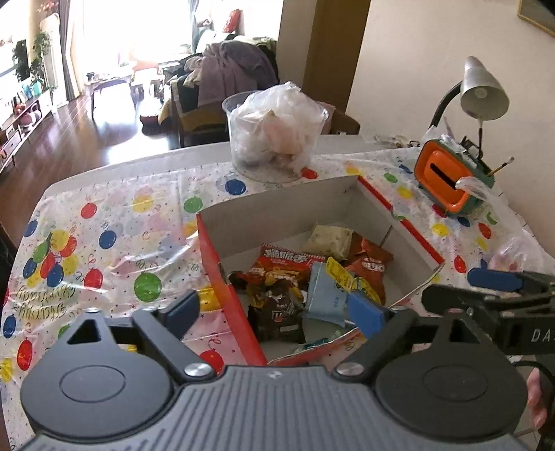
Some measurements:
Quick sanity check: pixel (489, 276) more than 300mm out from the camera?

No

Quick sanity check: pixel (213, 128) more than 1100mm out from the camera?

Yes

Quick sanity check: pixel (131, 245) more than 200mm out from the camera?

Yes

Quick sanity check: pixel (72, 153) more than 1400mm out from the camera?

Yes

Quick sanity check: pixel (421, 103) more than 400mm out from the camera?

Yes

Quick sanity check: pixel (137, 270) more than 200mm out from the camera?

Yes

